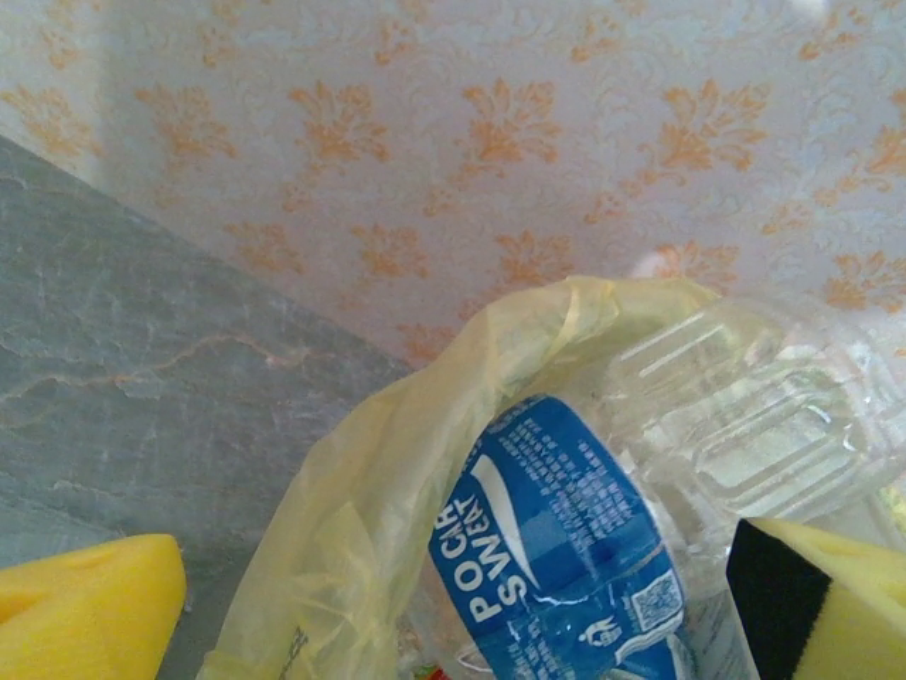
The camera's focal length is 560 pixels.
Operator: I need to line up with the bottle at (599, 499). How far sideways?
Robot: About 3.2 cm to the right, I think.
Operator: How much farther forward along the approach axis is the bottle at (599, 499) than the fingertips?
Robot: Approx. 2.7 cm.
